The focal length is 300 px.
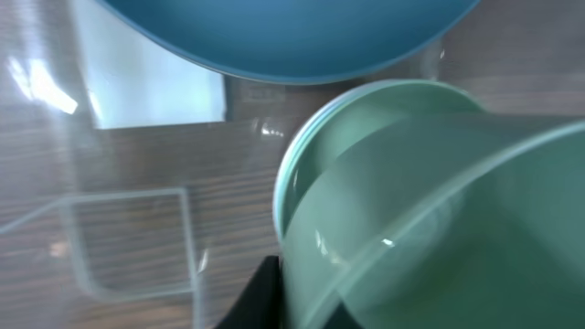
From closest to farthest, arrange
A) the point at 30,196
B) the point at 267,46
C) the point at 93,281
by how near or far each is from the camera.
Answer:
the point at 267,46, the point at 30,196, the point at 93,281

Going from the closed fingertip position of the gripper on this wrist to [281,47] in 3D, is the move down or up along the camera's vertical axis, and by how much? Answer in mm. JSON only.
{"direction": "up", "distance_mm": 96}

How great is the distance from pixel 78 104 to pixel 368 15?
0.567 ft

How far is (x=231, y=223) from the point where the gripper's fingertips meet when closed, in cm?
11.9

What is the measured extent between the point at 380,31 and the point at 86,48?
161mm

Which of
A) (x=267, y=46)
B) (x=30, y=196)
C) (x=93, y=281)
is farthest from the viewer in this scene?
(x=93, y=281)

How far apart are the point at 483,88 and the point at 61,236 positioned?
30.8 cm

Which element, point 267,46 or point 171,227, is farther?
point 171,227

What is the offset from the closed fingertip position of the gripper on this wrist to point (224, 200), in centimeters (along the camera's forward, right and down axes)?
(10.6, -4.6, -1.0)

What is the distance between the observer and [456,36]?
20.4cm

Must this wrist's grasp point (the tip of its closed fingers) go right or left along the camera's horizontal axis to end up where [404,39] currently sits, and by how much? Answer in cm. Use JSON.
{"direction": "right", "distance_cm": 5.6}

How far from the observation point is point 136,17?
114 mm

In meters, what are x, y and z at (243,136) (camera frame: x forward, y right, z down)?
(0.193, -0.033, -0.018)

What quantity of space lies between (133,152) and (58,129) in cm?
4.2

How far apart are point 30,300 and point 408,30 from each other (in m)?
0.283

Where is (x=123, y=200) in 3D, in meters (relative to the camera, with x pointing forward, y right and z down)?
(0.188, -0.108, 0.023)

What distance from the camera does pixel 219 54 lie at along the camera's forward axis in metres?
0.134

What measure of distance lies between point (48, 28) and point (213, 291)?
0.191 m

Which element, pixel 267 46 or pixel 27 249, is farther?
pixel 27 249

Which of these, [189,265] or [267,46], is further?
[189,265]

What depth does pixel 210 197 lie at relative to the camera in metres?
0.199

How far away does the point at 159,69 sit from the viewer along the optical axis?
17.2cm

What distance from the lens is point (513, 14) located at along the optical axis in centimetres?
20.8

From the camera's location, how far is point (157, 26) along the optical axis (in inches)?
4.78

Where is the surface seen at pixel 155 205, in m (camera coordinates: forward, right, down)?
(0.193, -0.090, 0.026)

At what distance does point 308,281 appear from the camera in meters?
0.074

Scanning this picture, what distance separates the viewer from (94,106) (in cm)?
17.1
